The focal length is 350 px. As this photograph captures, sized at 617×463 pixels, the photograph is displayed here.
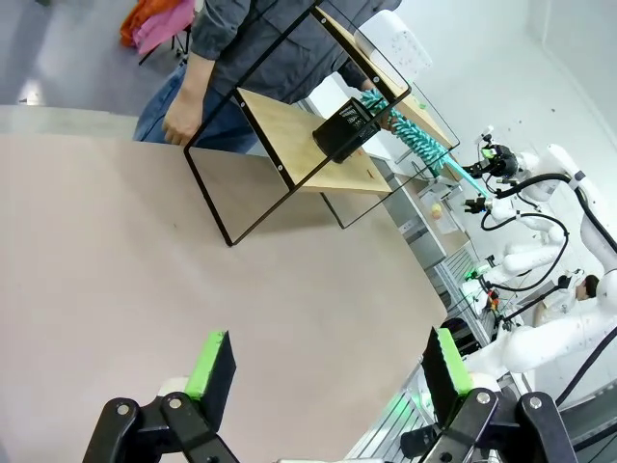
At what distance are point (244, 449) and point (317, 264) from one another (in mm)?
433

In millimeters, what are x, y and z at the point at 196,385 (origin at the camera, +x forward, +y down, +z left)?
(98, 42, 37)

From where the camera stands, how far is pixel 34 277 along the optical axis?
11.79 inches

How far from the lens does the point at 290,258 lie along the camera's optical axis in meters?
0.685

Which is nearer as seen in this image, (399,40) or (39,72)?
(399,40)

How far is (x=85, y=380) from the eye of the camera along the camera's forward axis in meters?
0.290

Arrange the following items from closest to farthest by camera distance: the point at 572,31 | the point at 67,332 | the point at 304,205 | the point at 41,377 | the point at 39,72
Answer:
the point at 41,377 < the point at 67,332 < the point at 304,205 < the point at 39,72 < the point at 572,31

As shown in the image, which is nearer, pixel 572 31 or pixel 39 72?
pixel 39 72

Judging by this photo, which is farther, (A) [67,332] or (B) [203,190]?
(B) [203,190]

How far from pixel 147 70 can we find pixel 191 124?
206.9cm

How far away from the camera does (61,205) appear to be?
370mm

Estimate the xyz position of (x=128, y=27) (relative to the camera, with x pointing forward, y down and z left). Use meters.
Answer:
(1.919, -1.623, 1.367)

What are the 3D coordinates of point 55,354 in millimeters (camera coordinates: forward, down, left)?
(279, 109, 270)

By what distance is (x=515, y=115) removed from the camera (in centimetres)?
307.2

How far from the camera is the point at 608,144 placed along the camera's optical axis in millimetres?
2470

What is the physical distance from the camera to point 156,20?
185.6 centimetres

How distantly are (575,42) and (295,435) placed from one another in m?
3.907

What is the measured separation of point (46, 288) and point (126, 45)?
104.88 inches

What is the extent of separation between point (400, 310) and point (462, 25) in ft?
10.301

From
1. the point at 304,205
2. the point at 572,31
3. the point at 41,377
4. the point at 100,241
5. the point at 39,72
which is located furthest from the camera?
the point at 572,31

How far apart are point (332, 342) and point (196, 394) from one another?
1.807 feet

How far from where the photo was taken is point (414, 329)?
90.2cm

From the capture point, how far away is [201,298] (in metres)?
0.471
